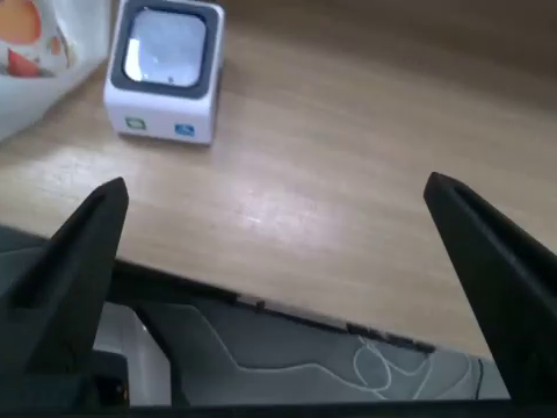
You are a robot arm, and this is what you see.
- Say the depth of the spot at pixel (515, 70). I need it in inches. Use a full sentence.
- The spot at pixel (515, 70) is at a depth of 18.4 in.
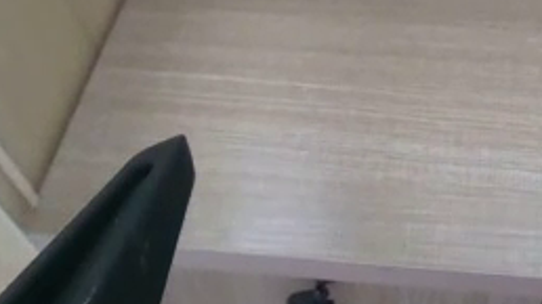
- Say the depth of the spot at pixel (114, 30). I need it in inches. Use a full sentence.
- The spot at pixel (114, 30) is at a depth of 20.3 in.
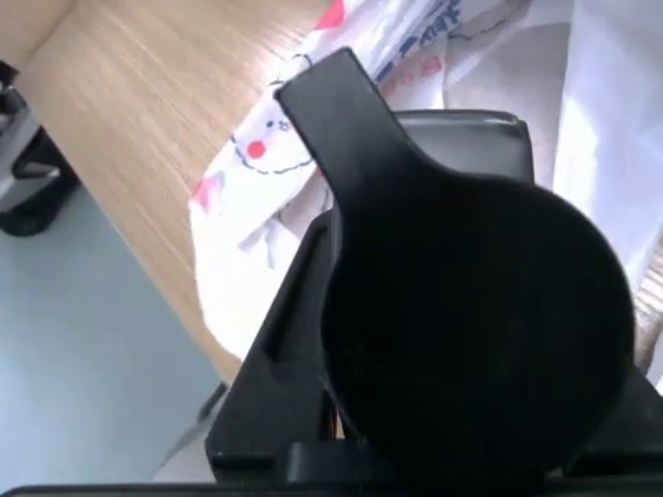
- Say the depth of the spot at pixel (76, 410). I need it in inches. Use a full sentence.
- The spot at pixel (76, 410) is at a depth of 52.5 in.
